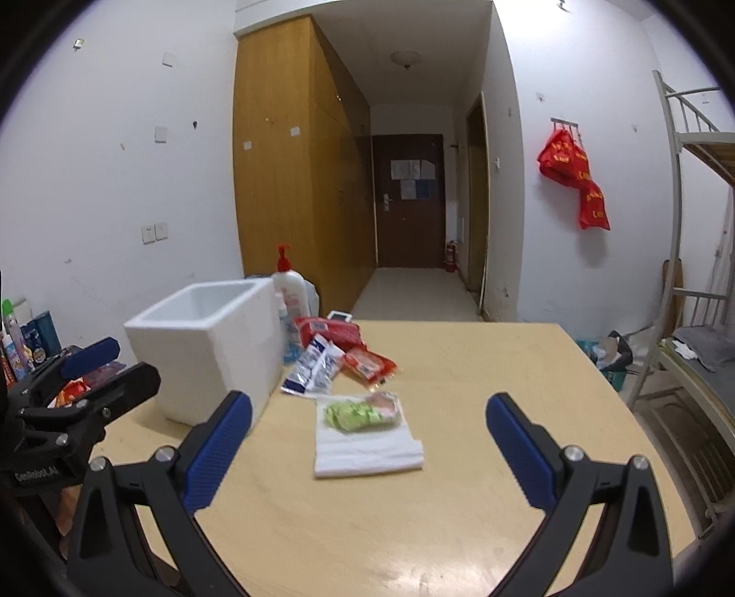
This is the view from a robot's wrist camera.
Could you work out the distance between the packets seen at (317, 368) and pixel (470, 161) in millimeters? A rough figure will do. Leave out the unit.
2954
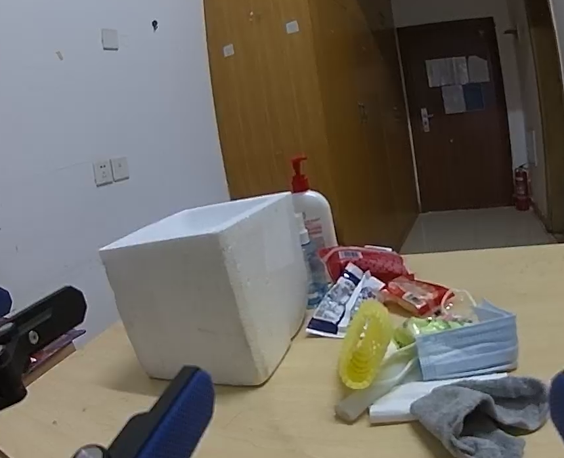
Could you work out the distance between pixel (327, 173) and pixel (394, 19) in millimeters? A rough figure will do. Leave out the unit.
2901
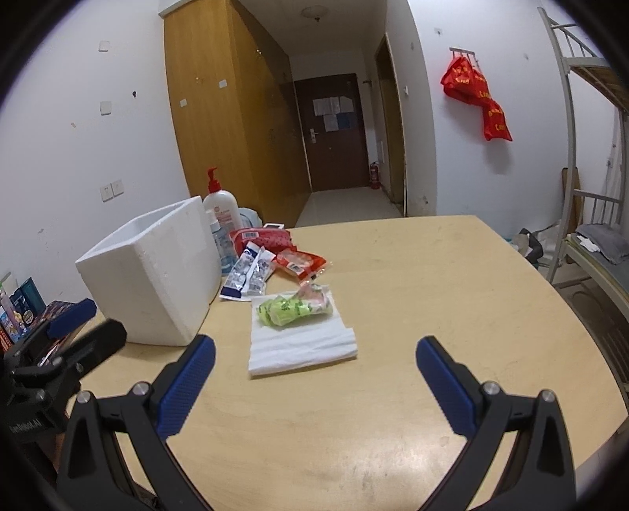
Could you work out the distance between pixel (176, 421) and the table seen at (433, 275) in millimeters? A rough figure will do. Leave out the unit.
367
